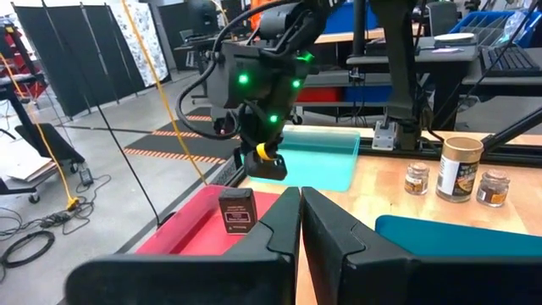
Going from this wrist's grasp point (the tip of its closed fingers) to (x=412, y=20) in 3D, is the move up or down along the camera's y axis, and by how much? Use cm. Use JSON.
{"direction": "up", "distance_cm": 27.0}

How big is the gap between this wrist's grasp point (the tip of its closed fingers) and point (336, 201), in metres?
0.471

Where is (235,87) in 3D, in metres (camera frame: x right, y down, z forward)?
(-0.044, -0.077, 0.315)

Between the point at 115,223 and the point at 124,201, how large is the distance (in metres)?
0.299

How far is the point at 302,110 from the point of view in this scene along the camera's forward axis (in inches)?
128.41

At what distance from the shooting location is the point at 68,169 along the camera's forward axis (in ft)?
9.358

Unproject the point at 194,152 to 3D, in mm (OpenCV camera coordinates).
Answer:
(-843, -25, 2929)

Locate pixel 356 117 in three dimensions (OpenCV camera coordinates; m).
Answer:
(0.765, -0.350, 2.535)

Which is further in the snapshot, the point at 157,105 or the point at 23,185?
the point at 157,105

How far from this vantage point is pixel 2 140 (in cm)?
301.9

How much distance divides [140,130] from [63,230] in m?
2.069

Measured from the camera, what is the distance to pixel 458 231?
14.61 inches

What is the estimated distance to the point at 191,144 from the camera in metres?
3.131

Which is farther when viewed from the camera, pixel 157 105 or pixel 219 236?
pixel 157 105

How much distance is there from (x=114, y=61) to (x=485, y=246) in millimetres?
6322

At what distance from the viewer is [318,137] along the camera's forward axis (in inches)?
29.99

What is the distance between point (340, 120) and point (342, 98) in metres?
0.402

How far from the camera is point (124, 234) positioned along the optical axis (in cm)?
189.7

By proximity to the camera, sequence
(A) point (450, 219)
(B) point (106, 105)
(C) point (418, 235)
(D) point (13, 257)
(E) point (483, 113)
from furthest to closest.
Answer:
1. (B) point (106, 105)
2. (E) point (483, 113)
3. (D) point (13, 257)
4. (A) point (450, 219)
5. (C) point (418, 235)

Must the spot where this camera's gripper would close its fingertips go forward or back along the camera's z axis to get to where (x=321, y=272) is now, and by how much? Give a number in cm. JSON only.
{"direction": "back", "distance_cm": 3.2}

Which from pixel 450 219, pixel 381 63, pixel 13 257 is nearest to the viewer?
pixel 450 219

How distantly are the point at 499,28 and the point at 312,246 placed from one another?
2631mm

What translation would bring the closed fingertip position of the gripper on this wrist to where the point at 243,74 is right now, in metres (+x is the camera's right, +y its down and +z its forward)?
(-0.044, -0.112, 0.204)

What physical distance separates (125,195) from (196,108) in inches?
92.17

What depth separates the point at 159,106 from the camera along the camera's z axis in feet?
15.796

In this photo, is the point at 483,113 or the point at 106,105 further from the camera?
the point at 106,105

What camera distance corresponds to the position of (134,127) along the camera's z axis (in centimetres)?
398.4
